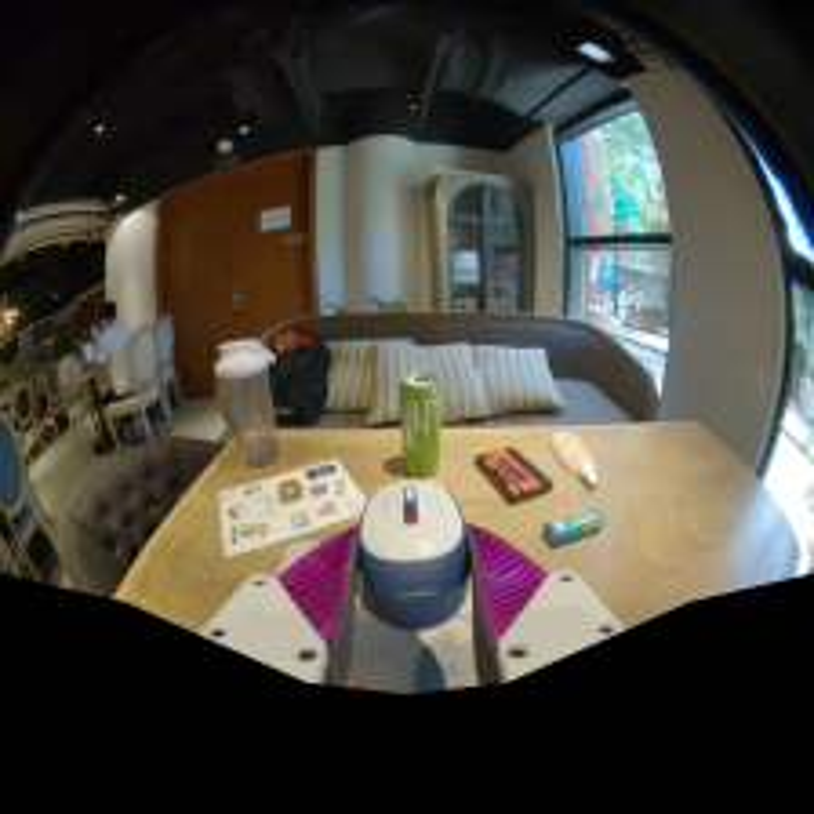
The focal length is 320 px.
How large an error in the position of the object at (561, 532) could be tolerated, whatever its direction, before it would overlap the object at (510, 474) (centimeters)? 7.4 cm
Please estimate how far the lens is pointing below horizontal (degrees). 24 deg
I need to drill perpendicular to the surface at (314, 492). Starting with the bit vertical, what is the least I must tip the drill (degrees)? 1 deg
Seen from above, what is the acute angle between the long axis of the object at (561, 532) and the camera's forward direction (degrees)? 82 deg
